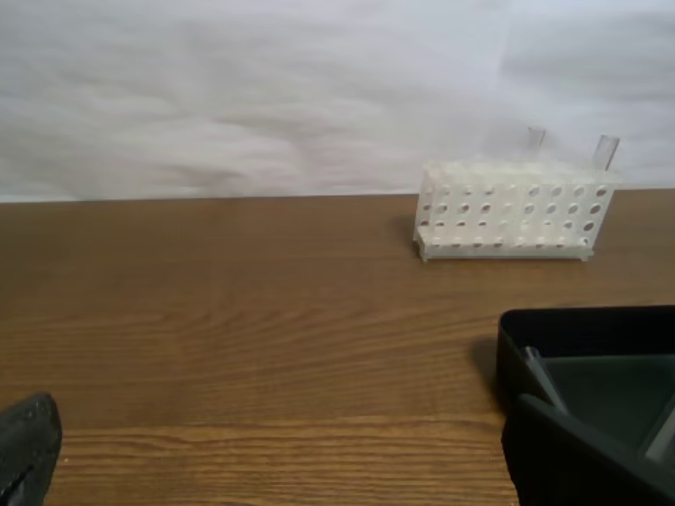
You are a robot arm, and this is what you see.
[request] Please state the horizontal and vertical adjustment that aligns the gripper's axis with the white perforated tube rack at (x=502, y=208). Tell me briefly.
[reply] Move 216 mm to the right and 88 mm down.
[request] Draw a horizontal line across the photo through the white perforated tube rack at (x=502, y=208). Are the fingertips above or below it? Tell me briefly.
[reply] The fingertips appear below the white perforated tube rack at (x=502, y=208) in the photo.
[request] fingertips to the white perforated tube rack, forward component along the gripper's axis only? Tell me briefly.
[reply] Something like 368 mm.
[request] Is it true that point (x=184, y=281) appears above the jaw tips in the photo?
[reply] Yes.
